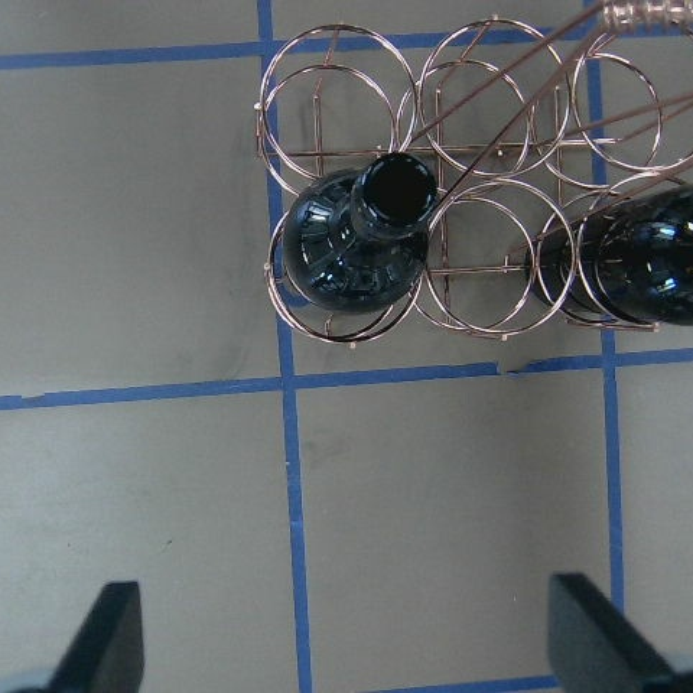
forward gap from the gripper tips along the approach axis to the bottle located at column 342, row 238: 15 centimetres
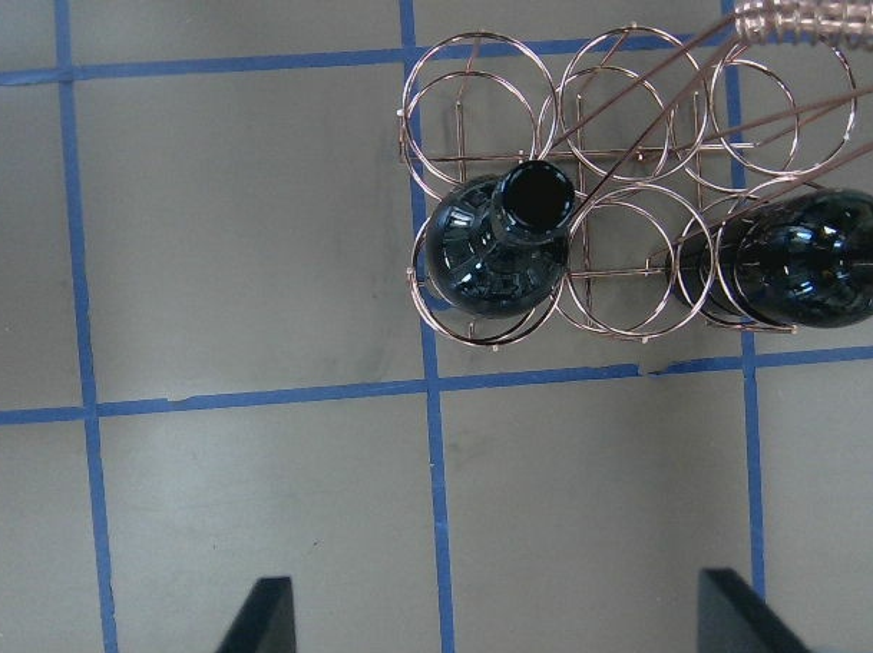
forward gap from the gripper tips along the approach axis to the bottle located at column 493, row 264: 15 centimetres
